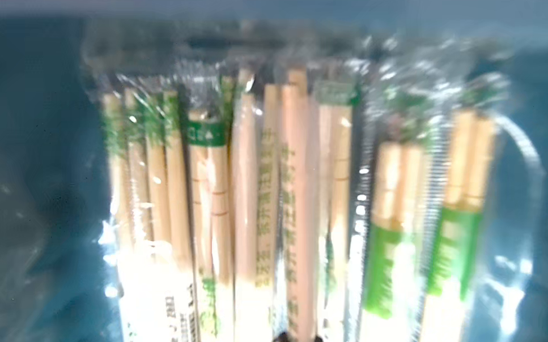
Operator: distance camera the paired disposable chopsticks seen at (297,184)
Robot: 97 mm
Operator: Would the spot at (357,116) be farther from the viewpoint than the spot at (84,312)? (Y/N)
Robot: N
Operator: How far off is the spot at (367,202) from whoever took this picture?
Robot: 103 mm
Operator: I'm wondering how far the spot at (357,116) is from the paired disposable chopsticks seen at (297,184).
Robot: 23 mm
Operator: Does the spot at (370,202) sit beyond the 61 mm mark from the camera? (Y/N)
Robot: Y
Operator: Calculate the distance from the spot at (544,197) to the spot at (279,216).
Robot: 78 mm
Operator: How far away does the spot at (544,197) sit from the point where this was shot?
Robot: 106 mm
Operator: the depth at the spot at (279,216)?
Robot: 106 mm
